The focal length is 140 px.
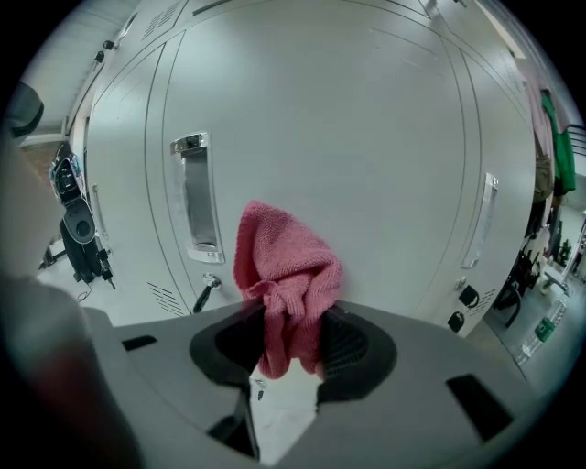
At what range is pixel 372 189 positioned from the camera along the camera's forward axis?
81 millimetres

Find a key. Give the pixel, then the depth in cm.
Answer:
[206,294], 12.0 cm

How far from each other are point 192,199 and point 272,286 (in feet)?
0.304

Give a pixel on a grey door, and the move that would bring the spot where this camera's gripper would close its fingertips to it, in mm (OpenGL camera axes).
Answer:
(385, 157), offset (66, 102, 34)

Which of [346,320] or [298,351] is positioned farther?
[298,351]

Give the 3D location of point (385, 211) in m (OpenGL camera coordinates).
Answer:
(0.064, 0.015, -0.085)

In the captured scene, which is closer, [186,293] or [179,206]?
[179,206]

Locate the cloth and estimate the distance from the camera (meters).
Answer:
(286, 267), 0.097 meters

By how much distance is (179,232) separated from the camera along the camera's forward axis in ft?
0.351

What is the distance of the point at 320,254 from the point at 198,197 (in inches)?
4.07

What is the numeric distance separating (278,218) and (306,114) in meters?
0.074

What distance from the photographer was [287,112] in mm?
69

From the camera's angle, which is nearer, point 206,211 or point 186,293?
point 206,211

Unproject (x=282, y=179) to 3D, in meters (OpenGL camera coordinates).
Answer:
(-0.007, 0.034, -0.085)

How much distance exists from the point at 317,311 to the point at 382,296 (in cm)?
7.2

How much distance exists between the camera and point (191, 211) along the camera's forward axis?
0.322 feet

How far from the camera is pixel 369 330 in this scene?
5.5 centimetres

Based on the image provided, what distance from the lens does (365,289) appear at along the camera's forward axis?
108mm

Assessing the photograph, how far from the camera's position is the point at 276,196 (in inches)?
3.49

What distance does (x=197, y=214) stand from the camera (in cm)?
9.9

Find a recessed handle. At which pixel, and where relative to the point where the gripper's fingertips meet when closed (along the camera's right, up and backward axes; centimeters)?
(197, 202), offset (-6.9, 7.6, 1.1)
